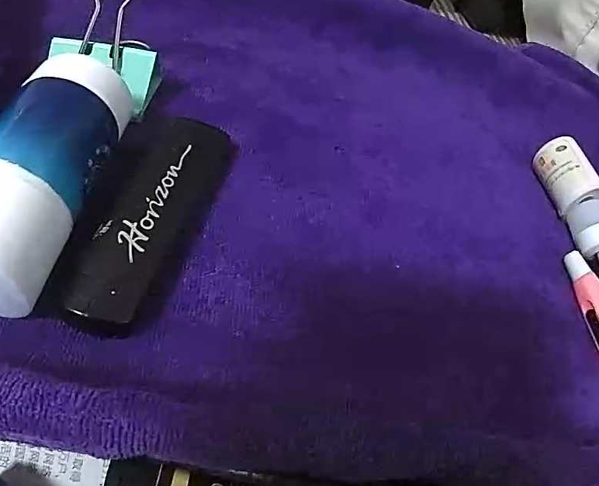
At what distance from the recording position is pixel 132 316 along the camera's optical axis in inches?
4.35

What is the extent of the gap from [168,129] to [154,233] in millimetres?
43

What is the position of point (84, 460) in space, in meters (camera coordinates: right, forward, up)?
(-0.053, 0.101, -0.054)

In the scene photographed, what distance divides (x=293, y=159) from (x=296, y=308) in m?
0.059

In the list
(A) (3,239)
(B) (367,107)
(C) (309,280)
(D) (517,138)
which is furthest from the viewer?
(D) (517,138)

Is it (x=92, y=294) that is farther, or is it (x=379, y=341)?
(x=379, y=341)

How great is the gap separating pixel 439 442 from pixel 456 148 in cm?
14.8

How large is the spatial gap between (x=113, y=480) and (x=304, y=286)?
0.254 ft

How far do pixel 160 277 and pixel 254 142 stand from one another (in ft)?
0.216

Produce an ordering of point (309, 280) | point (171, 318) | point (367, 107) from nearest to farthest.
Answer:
point (171, 318) → point (309, 280) → point (367, 107)

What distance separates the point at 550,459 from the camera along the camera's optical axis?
0.338 ft

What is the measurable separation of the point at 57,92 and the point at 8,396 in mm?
84

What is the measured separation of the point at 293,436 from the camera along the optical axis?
87mm

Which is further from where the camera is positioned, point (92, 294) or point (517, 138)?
point (517, 138)

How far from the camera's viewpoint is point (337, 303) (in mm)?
143

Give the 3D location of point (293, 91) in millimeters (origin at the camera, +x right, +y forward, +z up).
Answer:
(0, 195, 64)

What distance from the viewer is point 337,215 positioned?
16.2 cm

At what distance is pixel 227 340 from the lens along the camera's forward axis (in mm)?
126

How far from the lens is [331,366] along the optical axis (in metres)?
0.131

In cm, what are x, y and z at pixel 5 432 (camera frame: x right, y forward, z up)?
(-5.8, 7.6, -3.7)

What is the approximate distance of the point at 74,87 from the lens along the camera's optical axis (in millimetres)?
119

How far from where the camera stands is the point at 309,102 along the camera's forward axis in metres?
0.194

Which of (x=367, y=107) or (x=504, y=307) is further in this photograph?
(x=367, y=107)
